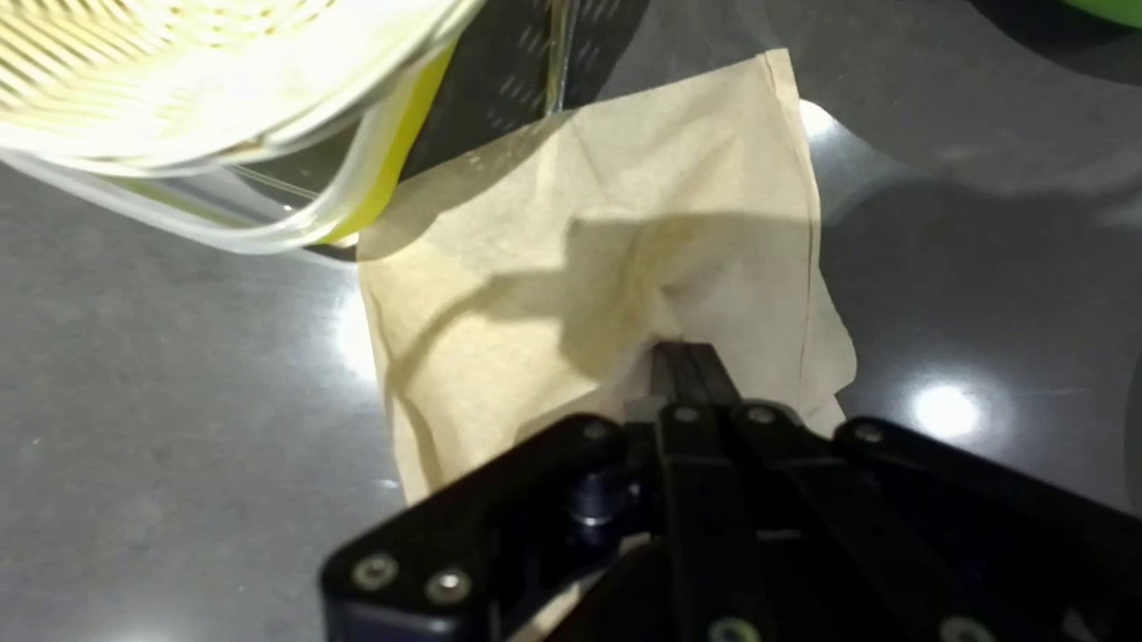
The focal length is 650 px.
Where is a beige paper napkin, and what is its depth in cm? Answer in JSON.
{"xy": [612, 234], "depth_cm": 22.0}
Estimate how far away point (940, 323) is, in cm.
24.1
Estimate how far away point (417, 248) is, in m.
0.226
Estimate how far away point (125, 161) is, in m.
0.121
